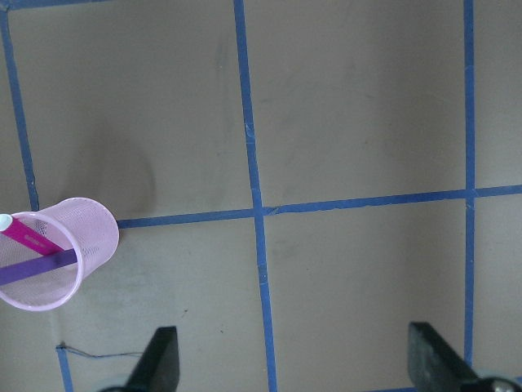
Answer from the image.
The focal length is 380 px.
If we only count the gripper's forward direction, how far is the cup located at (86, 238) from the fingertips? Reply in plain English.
Estimated 19.5 cm.
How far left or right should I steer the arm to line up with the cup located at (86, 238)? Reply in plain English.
From here, 17.8 cm left.
